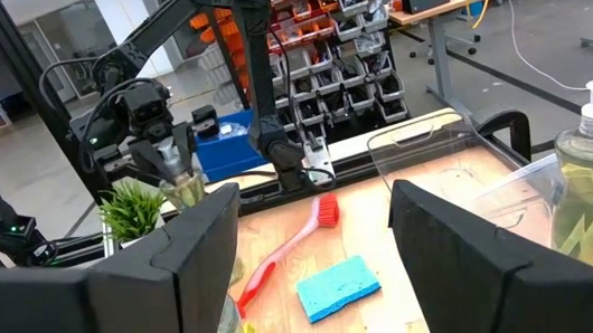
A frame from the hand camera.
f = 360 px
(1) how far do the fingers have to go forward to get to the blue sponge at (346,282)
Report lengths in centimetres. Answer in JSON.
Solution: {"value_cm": 29.0}
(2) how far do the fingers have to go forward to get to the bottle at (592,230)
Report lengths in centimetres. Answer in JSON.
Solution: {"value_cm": 16.4}
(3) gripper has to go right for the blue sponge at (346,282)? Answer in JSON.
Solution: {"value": true}
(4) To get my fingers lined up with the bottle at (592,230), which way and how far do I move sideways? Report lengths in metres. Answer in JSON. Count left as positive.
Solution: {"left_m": -0.262}
